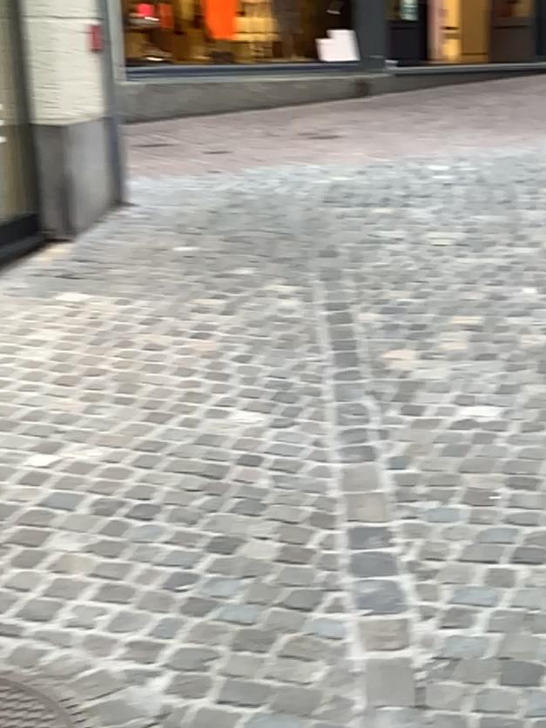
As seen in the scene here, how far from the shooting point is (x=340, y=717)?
2.60 metres

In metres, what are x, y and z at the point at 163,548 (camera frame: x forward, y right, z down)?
(3.31, -0.26, 0.44)

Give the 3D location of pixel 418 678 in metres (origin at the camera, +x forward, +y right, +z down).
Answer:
(2.71, 0.28, 0.62)

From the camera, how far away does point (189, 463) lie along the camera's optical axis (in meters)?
3.80

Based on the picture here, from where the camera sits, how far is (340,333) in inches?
193

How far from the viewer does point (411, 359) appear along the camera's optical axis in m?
4.58

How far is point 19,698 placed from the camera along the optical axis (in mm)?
2735

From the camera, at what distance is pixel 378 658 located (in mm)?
2789

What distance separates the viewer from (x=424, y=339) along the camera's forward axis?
15.6 feet

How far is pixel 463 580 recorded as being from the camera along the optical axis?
308 centimetres

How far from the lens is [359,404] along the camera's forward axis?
4200 millimetres
